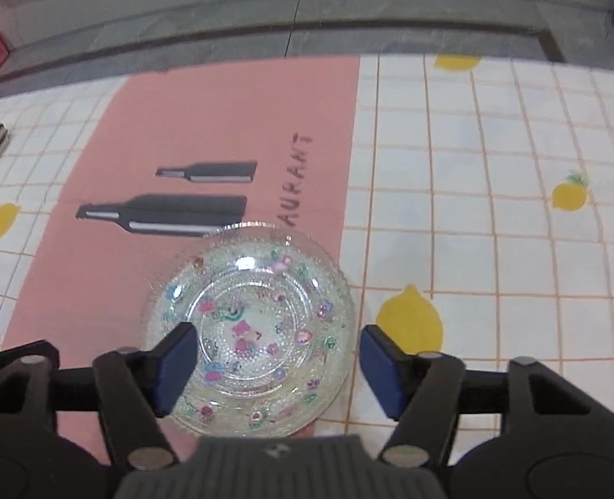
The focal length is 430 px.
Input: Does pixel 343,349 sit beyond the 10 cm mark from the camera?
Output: Yes.
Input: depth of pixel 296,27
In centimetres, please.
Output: Looks like 118.7 cm.
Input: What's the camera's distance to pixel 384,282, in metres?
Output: Estimated at 0.317 m.
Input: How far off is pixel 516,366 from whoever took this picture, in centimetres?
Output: Its depth is about 8.8 cm.
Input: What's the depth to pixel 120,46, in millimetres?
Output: Close to 1310 mm.
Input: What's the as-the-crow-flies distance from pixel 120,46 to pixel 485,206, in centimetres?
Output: ~143.3 cm
